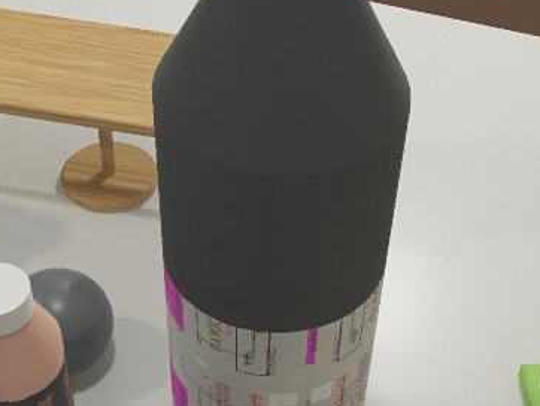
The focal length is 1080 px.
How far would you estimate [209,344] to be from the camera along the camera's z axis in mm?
408

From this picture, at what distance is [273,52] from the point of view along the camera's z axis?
1.077 feet

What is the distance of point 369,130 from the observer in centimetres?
34.4

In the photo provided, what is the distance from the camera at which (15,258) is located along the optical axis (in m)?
0.626

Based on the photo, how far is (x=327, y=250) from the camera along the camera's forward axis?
1.201ft

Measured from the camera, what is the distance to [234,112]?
336mm
